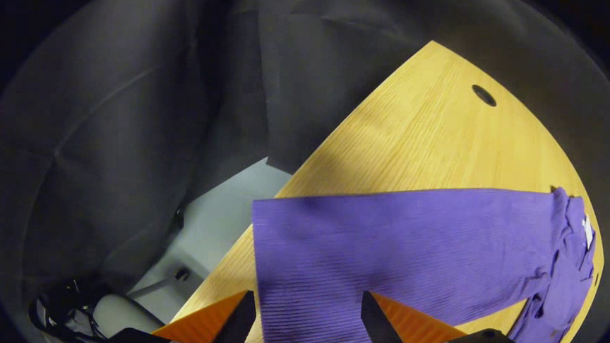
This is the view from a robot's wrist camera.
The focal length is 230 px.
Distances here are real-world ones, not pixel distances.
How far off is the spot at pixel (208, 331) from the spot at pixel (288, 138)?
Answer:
The direct distance between the spot at pixel (288, 138) and the spot at pixel (208, 331) works out to 32.5 in.
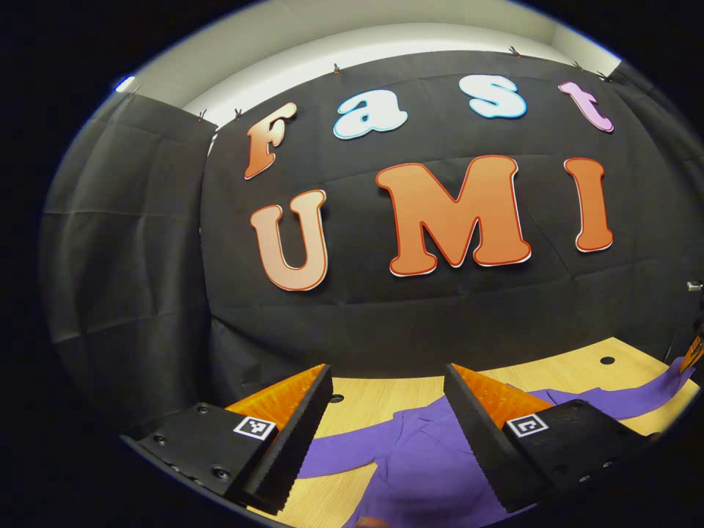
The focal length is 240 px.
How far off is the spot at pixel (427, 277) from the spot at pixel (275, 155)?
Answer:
The direct distance between the spot at pixel (275, 155) and the spot at pixel (427, 277) works out to 29.0 in.
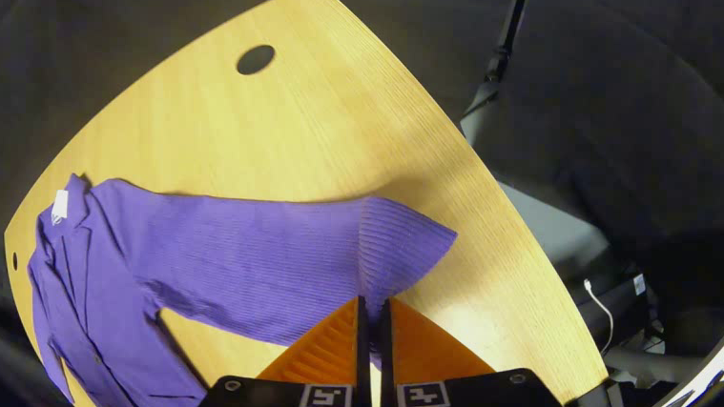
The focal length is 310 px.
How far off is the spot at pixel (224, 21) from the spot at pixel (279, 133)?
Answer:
The direct distance between the spot at pixel (279, 133) and the spot at pixel (224, 21) works out to 11.3 in.
